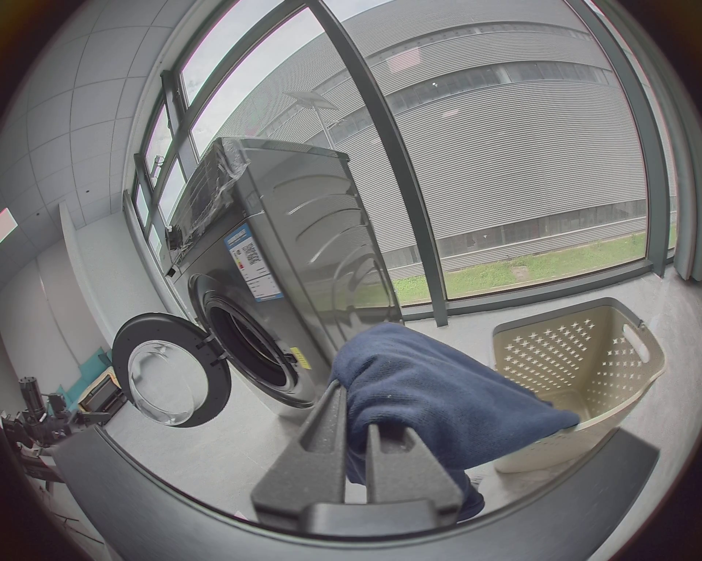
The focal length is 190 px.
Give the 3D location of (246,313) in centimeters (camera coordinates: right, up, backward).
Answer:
(-20.6, -6.6, -34.4)

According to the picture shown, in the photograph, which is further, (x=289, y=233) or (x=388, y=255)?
(x=388, y=255)

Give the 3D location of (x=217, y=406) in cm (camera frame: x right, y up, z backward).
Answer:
(-48.8, -46.1, -52.2)

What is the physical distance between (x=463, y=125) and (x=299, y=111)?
810mm

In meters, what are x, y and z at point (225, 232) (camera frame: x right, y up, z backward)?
(-0.180, 0.068, -0.238)

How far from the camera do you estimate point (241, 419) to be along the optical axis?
76.2cm

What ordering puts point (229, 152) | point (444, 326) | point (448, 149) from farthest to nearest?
1. point (444, 326)
2. point (448, 149)
3. point (229, 152)

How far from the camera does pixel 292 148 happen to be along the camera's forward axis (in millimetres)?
296

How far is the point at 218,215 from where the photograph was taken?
0.221m

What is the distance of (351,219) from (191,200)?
1.094 feet

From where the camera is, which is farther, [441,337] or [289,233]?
[441,337]

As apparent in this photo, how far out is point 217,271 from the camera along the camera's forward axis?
299 millimetres

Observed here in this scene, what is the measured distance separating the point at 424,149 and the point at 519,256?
68.8 cm

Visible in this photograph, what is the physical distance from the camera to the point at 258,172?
0.744ft

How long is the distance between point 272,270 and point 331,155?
347 millimetres

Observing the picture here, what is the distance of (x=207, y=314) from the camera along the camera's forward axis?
1.476ft

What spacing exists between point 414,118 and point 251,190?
2.803 ft

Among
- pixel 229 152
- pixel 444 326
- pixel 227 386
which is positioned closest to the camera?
pixel 229 152

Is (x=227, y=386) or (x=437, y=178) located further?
(x=437, y=178)

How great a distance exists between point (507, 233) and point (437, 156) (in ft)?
1.599

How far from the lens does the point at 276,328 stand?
29.6 cm

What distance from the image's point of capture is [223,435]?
2.202 ft

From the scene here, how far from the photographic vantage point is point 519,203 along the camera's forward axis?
0.651 meters
